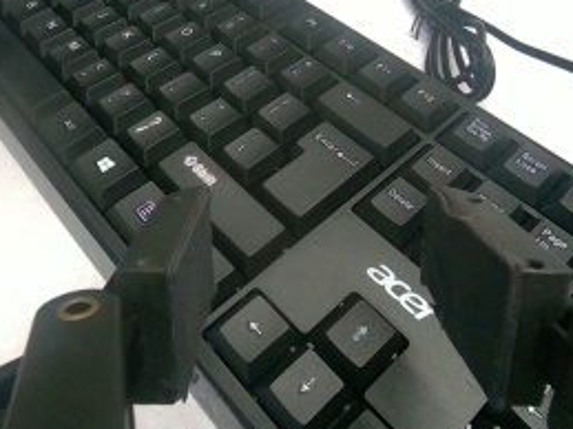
Operator: Let me know the depth of the surface at <529, 368>.
A. 1.9 inches
B. 2.9 inches
Robot: B.
Operator: How far does the arrow keys located at <310, 357> lie from the point of view of this shot?
A. 2.4 inches
B. 4.7 inches
C. 1.2 inches
D. 9.2 inches
Robot: B.
Operator: What's the as-the-crow-flies distance from the arrow keys located at <310, 357> to the surface at <514, 284>?
A. 2.5 inches
B. 4.5 inches
C. 8.3 inches
D. 15.2 inches
Robot: A.
Operator: how far between the surface at <171, 18> and the surface at <529, 368>
A. 3.0 inches
B. 4.6 inches
C. 7.0 inches
Robot: C.
